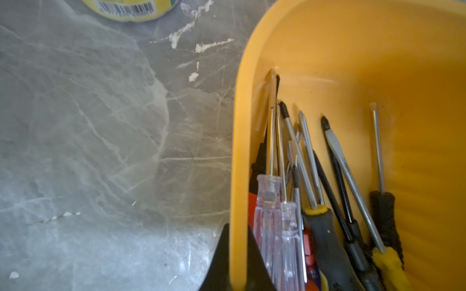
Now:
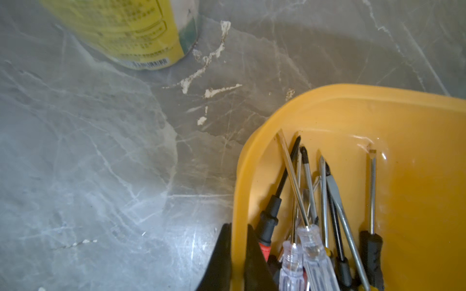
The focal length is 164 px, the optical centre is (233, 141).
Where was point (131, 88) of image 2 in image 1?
[116, 42]
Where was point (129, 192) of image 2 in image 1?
[116, 156]
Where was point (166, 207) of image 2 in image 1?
[158, 172]
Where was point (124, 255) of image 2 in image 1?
[112, 229]
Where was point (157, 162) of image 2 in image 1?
[147, 122]
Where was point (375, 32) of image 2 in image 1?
out of view
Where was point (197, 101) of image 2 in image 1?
[187, 57]
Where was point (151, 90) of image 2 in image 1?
[138, 44]
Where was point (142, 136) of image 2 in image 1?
[129, 93]
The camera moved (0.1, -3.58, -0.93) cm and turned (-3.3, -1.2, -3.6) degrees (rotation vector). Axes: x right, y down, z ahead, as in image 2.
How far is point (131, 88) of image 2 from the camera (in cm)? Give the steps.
Match in image 1: (116, 42)
Lens distortion: small, but non-square pixels can throw off triangulation
Depth ≈ 11.1 cm
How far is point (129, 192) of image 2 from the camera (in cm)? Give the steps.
Match in image 1: (116, 156)
Lens distortion: small
With the camera's turn undone = (116, 156) rotated by (3.3, 1.2, 3.6) degrees = (121, 139)
Parallax in y = 139 - 192 = -53 px
Pixels from centre = 139 - 141 = -2 px
Depth = (focal length × move down - pixels from centre × move ahead) / parallax = (164 × (-3.58) - (-2) × (-0.93)) / (-53) = (-587.12 - 1.86) / (-53) = -588.98 / (-53) = 11.1 cm
